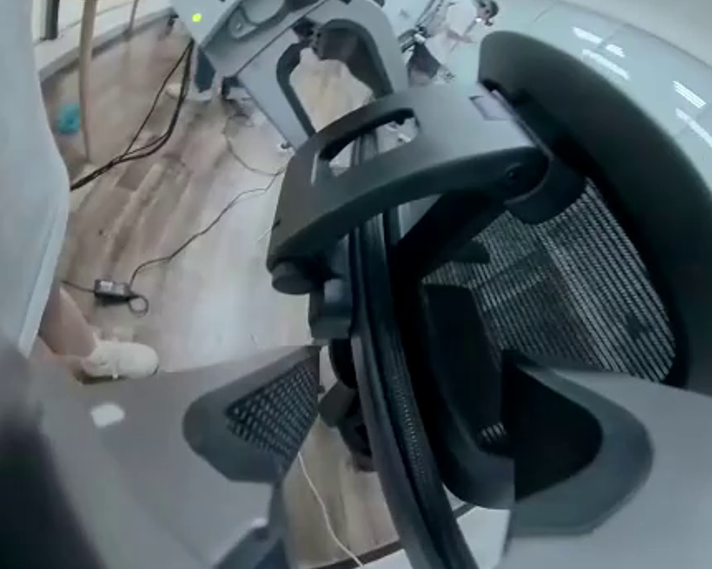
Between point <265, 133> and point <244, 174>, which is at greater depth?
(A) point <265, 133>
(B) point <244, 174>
A
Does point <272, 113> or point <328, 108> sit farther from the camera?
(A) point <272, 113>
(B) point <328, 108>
B
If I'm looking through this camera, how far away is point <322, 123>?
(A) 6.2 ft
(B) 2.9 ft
A
